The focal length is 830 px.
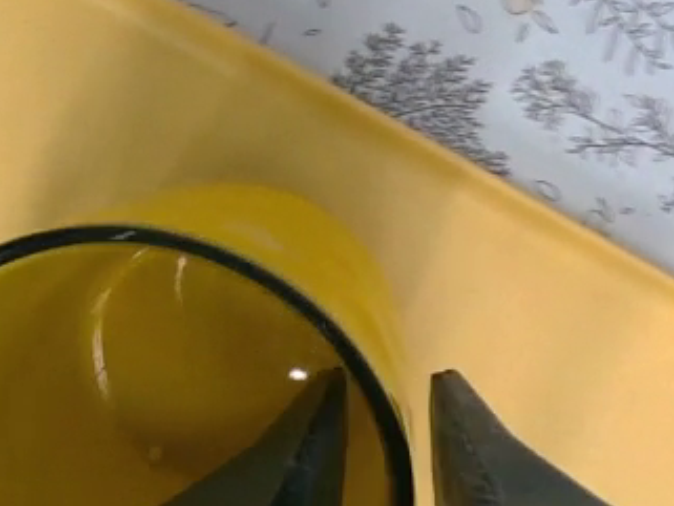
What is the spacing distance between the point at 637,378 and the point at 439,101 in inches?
3.85

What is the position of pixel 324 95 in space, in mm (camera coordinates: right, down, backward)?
(-3, -40, -214)

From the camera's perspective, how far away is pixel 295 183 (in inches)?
8.70

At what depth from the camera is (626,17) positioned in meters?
0.22

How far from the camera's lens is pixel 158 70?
0.22m

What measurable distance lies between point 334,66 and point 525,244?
0.07 metres

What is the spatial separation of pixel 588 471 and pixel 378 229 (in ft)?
0.31

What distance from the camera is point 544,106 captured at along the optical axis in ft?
0.74

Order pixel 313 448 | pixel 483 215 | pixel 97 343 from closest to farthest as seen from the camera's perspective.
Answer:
pixel 313 448 < pixel 97 343 < pixel 483 215

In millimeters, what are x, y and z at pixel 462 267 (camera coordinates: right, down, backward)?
(35, 4, -226)

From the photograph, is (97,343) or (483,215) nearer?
(97,343)

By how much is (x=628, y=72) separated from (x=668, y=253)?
53 millimetres

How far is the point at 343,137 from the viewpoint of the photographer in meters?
0.22

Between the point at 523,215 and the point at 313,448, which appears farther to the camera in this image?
the point at 523,215

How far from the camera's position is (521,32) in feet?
0.73

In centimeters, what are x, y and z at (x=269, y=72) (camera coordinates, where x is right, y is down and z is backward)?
(-1.7, -4.6, -21.4)

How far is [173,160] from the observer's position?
0.22 m

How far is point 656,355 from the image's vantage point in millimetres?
231

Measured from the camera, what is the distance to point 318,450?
4.51 inches

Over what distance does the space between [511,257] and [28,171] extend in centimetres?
13.0

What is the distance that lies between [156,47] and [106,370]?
0.08 meters

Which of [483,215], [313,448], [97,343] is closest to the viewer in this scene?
[313,448]
